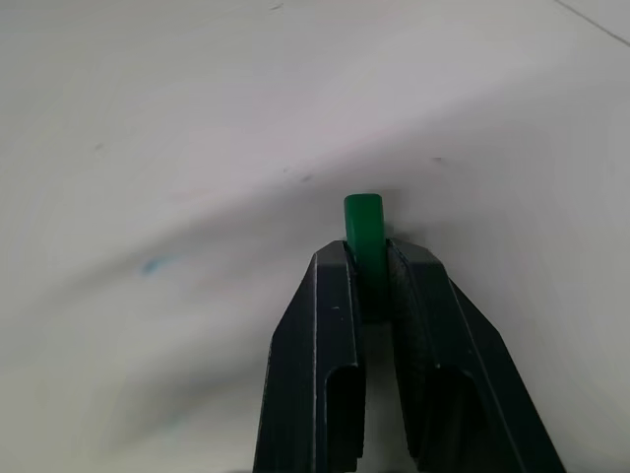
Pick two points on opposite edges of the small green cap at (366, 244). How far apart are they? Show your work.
True size ≈ 3.1 cm
Endpoints: (362, 194), (373, 318)
Size in pixels = √((373 − 362)² + (318 − 194)²) = 124 px
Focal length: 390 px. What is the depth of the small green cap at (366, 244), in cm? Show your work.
Distance from the camera = focal length × true size / size in pixels = 390 × 3.1 / 124 = 9.8 cm
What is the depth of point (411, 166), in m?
0.12
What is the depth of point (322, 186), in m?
0.12
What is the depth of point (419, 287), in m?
0.07
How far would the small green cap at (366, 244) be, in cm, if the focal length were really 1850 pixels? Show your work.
Distance from the camera = focal length × true size / size in pixels = 1850 × 3.1 / 124 = 46.2 cm
